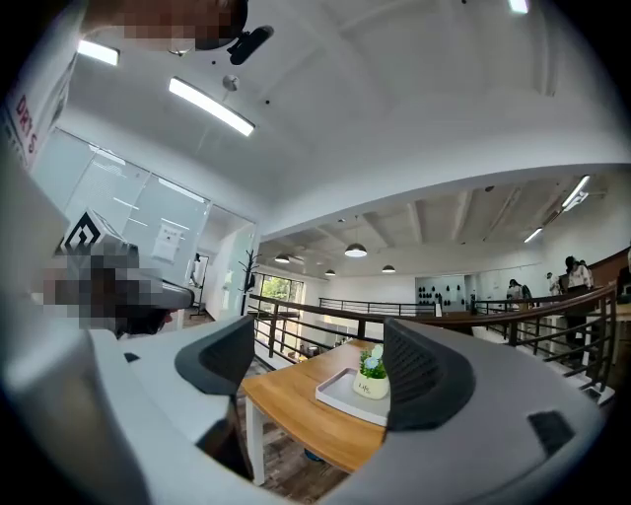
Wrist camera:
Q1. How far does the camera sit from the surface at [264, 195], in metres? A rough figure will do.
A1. 2.99 m or so.

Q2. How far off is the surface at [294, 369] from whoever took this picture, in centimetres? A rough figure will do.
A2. I'd estimate 57 cm.

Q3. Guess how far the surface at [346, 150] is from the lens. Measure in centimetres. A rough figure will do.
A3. 207 cm from the camera.

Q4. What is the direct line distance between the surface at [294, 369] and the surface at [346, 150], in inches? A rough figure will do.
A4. Somewhere around 104 in.

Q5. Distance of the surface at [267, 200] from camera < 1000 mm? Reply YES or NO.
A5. NO.

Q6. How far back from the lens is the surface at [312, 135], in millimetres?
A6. About 2249 mm from the camera.

